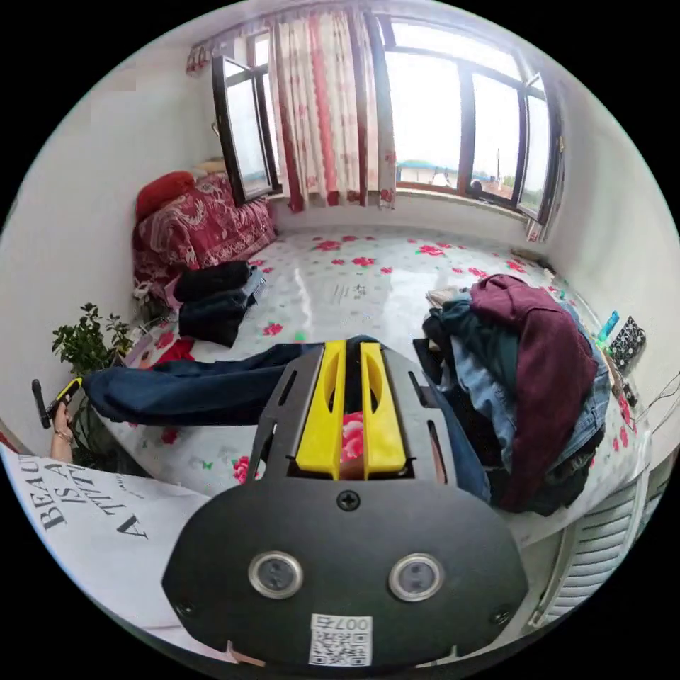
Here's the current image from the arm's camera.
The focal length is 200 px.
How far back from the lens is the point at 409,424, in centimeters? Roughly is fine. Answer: 7
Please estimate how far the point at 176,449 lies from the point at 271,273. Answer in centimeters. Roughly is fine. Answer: 110
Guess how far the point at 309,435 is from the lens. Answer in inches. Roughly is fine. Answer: 3
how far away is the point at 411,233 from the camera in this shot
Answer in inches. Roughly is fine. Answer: 59
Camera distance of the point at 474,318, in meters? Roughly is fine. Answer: 0.51
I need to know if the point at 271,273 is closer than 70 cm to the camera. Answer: no
